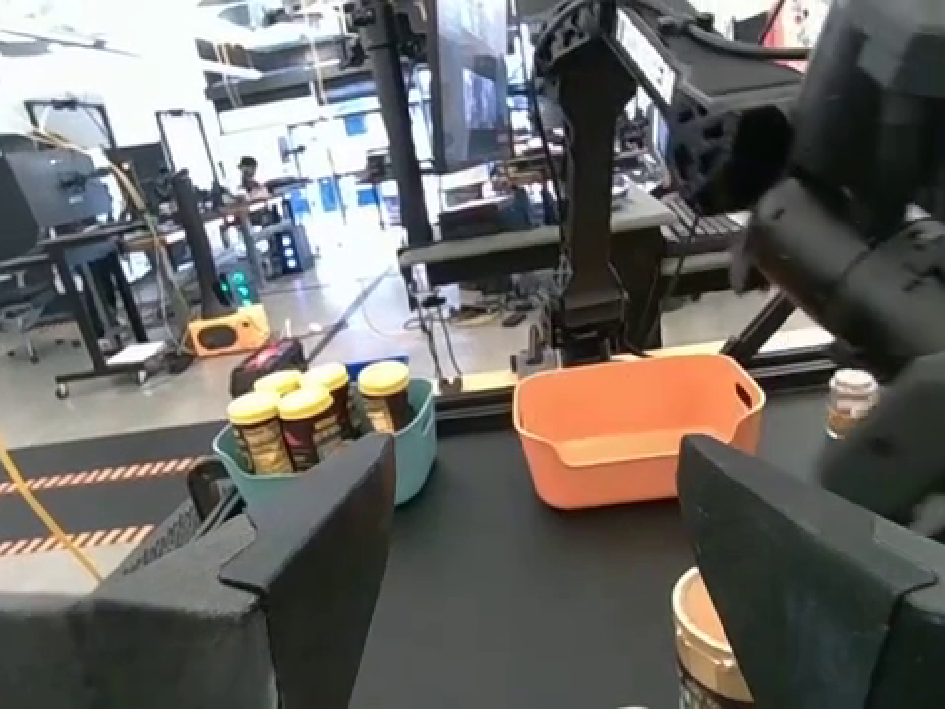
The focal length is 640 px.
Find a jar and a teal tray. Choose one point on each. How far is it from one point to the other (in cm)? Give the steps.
Jar: at (252, 410), depth ≈ 59.9 cm
Teal tray: at (416, 440), depth ≈ 60.2 cm
Offset across the image ≈ 15.6 cm
Depth offset = 60.2 - 59.9 = 0.3 cm
Distance = √(offset across the image² + depth offset²) = √(15.6² + 0.3²) = 15.6 cm
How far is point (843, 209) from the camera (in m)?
0.239
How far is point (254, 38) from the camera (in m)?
4.864
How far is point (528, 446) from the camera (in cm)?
54.0
